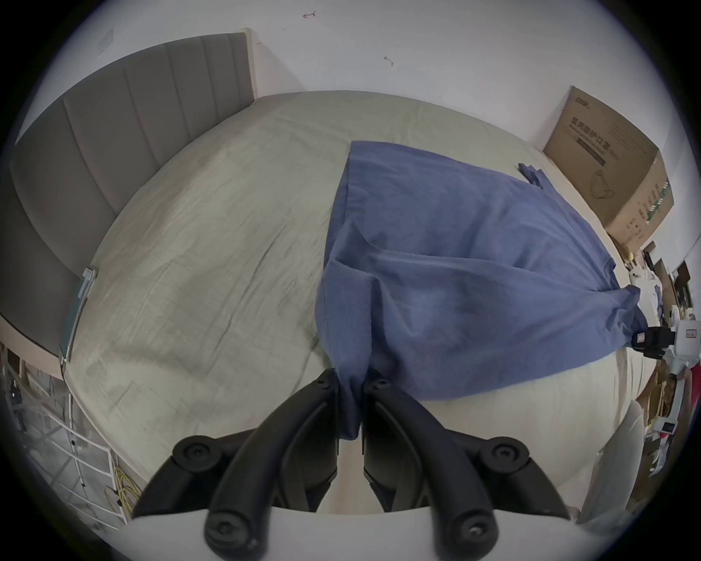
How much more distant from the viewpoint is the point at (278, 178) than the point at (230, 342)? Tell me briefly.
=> The depth of the point at (278, 178) exceeds that of the point at (230, 342) by 106 mm.
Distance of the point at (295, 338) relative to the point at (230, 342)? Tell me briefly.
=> The estimated distance from the point at (295, 338) to the point at (230, 342) is 56 mm.
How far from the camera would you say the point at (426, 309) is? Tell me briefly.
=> The point at (426, 309) is at a depth of 168 mm.
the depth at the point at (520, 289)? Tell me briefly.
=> From the lens, the point at (520, 289) is about 173 mm away.
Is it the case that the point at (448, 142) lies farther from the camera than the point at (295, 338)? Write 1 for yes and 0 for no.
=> 1
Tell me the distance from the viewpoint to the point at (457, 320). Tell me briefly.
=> Relative to the camera, the point at (457, 320) sits at a depth of 162 mm.
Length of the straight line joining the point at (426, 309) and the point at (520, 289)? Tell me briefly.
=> From the point at (426, 309) to the point at (520, 289) it is 118 mm.
